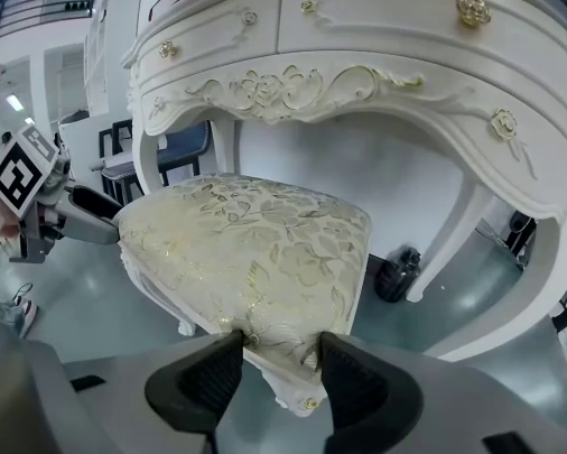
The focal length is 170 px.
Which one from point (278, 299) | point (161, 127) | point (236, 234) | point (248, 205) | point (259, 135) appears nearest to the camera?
point (278, 299)

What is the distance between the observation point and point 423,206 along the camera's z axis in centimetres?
47.7

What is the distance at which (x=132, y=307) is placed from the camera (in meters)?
0.438

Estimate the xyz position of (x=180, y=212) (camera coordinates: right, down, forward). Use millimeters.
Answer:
(-111, -18, 168)

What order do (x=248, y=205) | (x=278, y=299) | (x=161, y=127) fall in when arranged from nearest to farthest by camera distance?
(x=278, y=299) → (x=248, y=205) → (x=161, y=127)

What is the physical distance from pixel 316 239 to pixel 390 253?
2.032ft

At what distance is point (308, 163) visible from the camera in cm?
62.2

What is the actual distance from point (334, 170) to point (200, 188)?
0.493m

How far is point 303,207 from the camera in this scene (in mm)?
175

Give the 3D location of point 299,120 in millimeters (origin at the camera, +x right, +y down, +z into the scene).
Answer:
(20, -130, 192)

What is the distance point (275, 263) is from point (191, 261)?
0.225 feet

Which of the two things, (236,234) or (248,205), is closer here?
(236,234)

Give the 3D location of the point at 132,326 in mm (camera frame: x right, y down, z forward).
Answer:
(-502, 313, 384)

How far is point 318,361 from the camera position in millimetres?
88

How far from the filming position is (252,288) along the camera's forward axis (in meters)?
0.110

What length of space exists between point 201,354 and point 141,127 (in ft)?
1.828

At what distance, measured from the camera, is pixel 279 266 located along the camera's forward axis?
0.123 m

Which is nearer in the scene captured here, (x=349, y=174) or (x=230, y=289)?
(x=230, y=289)

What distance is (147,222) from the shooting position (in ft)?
0.517

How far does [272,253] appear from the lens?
0.130 meters

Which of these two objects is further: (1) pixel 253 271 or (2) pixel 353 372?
(1) pixel 253 271

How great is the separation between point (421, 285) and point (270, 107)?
698 mm

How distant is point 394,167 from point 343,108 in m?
0.436
